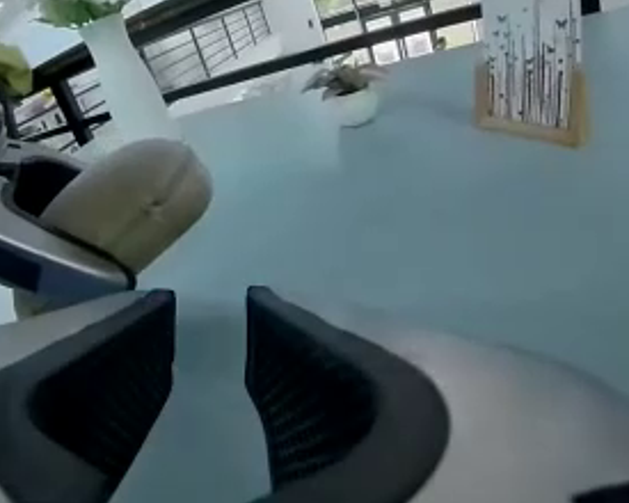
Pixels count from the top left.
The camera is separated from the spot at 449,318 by 20 cm.
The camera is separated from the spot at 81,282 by 15 cm.
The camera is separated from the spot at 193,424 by 19 cm.
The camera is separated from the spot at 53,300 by 15 cm.
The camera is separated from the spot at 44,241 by 14 cm.
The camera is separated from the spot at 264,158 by 40 cm.
